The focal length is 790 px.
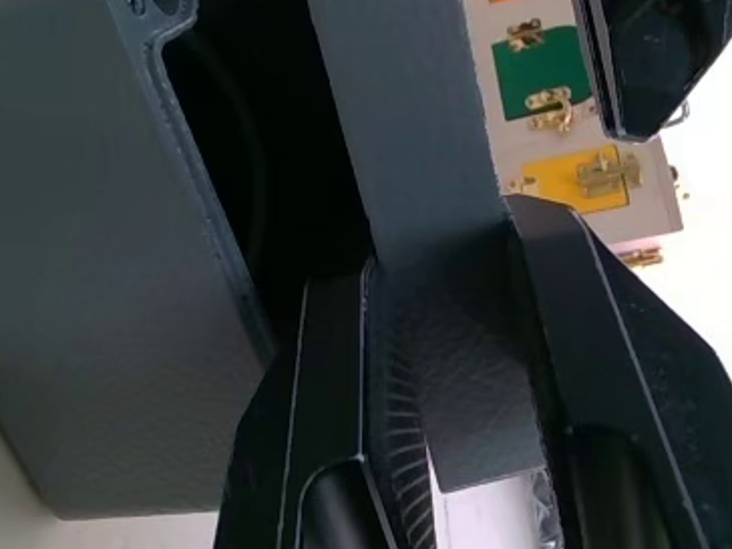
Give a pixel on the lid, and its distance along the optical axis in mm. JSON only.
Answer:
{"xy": [413, 147], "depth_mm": 86}

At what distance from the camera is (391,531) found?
67mm

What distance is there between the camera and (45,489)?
11.0 centimetres

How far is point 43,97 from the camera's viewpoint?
0.280 ft

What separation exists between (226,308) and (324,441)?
28mm

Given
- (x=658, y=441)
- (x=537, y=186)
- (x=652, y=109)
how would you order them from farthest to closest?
(x=537, y=186) → (x=652, y=109) → (x=658, y=441)

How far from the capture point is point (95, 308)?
9.4cm

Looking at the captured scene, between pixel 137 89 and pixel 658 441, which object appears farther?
pixel 137 89

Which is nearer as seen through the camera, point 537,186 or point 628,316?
point 628,316

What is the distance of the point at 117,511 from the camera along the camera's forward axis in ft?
0.353

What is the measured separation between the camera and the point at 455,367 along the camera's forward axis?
0.097 meters

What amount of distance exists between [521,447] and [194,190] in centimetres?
5.1

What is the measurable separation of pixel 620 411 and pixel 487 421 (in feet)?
0.127

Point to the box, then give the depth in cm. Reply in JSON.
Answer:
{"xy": [49, 254], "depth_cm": 9.4}

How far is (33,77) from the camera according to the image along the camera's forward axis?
0.277 feet

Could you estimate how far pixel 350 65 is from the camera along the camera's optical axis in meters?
0.083

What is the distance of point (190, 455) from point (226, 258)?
2.7cm

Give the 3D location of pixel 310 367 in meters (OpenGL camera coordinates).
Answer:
(-0.005, -0.008, -0.074)

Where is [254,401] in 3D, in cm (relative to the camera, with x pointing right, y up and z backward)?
(-1.0, -1.1, -7.2)
